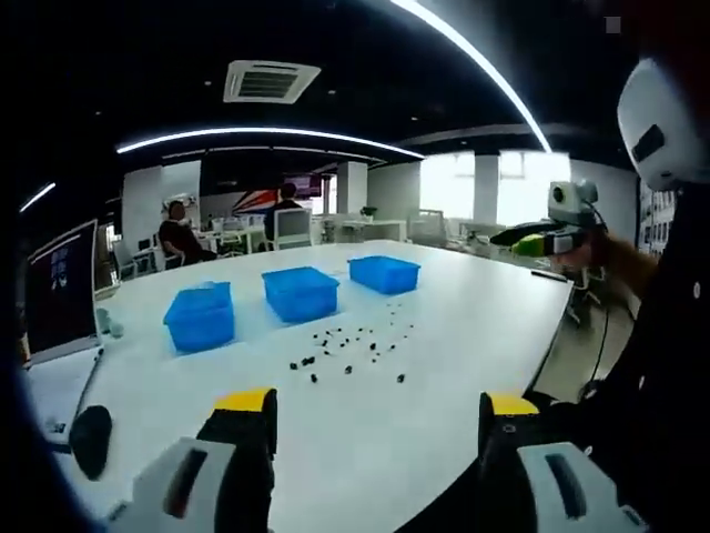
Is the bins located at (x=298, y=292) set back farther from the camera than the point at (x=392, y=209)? no
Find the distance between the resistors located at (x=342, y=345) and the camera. 31.9 cm
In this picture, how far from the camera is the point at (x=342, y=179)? 518.7 cm
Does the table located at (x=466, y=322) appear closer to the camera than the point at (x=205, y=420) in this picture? no
